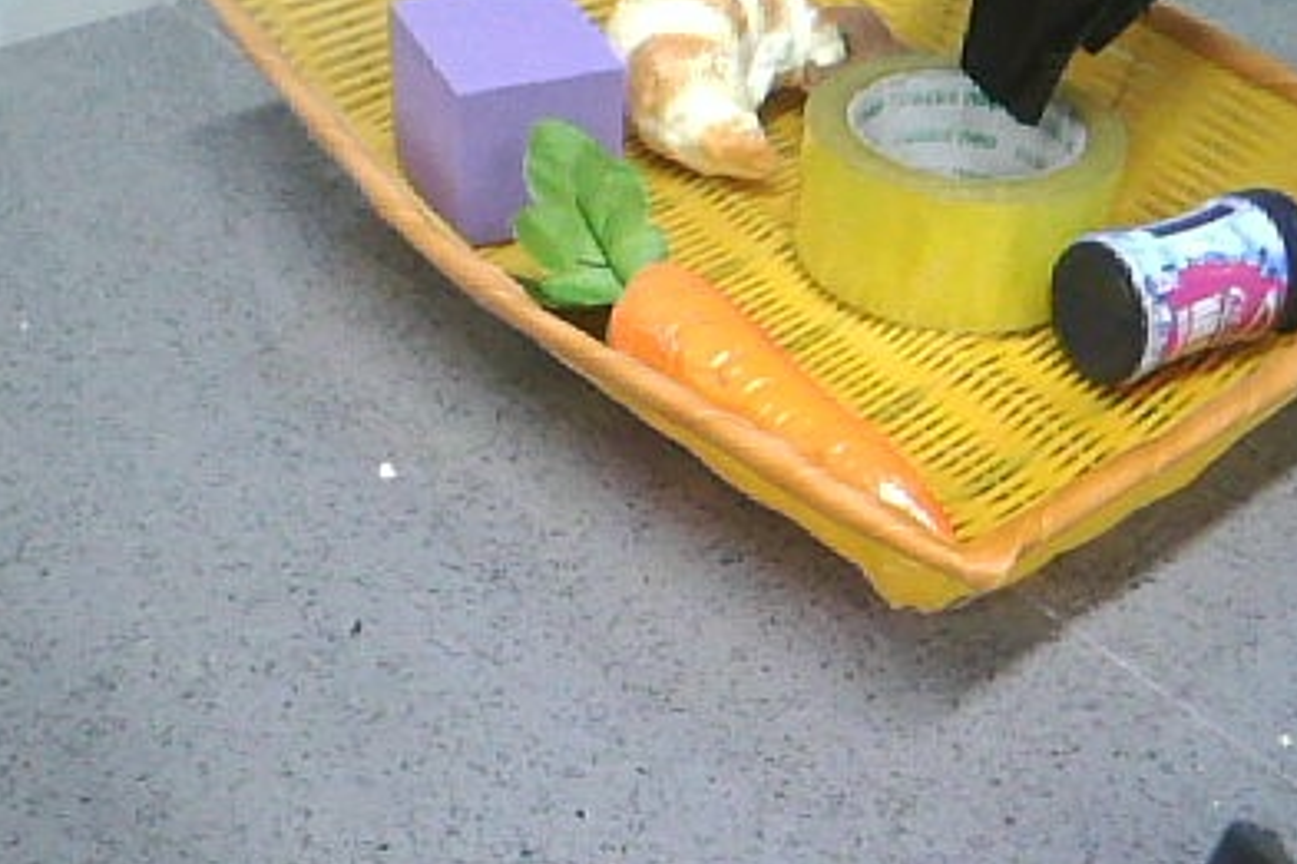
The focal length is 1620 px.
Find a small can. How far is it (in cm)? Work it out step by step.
Pixel: (1229, 273)
Edges: (1169, 221), (1204, 345)
Size in the image = √((1204 - 1169)² + (345 - 221)²) = 129 px
Actual size ≈ 4.1 cm
Distance from the camera = focal length · actual size / size in the image = 1620 · 4.1 / 129 = 51.5 cm
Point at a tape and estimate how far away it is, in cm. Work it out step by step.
Pixel: (941, 206)
Edges: (801, 166), (1085, 228)
Size in the image = √((1085 - 801)² + (228 - 166)²) = 291 px
Actual size ≈ 9.7 cm
Distance from the camera = focal length · actual size / size in the image = 1620 · 9.7 / 291 = 54.0 cm
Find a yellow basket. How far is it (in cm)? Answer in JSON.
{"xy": [1037, 458], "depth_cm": 50.3}
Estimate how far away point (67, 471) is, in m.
0.487
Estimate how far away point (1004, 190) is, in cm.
51.9
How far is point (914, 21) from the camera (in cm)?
66.2
